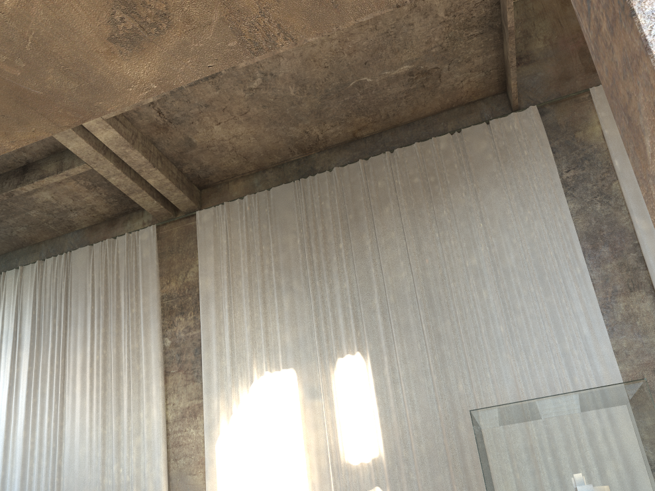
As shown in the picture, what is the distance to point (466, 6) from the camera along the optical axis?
1064cm

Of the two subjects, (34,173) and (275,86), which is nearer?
(275,86)

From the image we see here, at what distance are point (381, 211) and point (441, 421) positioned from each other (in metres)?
4.47

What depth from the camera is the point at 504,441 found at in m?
58.5

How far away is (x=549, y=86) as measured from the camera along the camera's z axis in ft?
40.4

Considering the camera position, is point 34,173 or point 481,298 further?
point 34,173

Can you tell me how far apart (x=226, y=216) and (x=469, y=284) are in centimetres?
571

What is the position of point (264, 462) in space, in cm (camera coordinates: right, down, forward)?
(-121, 415, 1071)

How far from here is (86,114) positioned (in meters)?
3.95

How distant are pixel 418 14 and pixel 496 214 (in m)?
3.79

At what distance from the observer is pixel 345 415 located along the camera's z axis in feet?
34.5

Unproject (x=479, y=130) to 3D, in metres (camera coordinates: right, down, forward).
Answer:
(3.08, -2.30, 12.22)

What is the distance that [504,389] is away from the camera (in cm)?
984

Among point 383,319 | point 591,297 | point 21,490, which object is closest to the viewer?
point 591,297

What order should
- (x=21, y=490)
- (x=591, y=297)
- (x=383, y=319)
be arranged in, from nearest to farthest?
(x=591, y=297) < (x=383, y=319) < (x=21, y=490)

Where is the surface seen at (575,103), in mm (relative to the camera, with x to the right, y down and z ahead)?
(4860, -2750, 11947)

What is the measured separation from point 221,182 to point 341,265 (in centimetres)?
397

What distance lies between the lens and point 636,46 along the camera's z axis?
2310 millimetres

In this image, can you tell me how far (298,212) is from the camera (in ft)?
42.1

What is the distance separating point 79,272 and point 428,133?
883 centimetres

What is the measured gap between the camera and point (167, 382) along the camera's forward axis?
12.3 metres

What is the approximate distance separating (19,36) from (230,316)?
9263 millimetres

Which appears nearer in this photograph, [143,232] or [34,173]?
[34,173]
